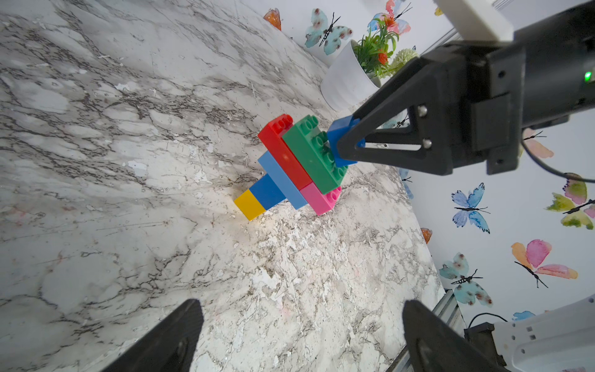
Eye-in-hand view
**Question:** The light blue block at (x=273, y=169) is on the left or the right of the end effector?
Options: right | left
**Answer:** left

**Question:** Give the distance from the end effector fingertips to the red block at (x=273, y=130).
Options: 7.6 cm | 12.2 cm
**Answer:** 12.2 cm

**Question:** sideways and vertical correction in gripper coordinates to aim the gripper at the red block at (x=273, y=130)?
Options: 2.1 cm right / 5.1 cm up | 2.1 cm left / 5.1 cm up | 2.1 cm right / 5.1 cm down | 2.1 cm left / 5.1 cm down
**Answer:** 2.1 cm left / 5.1 cm up

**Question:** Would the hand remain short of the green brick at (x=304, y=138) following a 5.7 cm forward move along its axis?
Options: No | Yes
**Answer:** Yes

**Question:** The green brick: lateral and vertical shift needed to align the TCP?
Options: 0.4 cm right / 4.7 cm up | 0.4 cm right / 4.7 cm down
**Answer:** 0.4 cm right / 4.7 cm up

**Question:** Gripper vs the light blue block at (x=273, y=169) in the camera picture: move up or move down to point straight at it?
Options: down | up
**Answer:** up

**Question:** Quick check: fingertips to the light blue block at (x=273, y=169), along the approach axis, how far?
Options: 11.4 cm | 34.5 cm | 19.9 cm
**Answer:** 11.4 cm

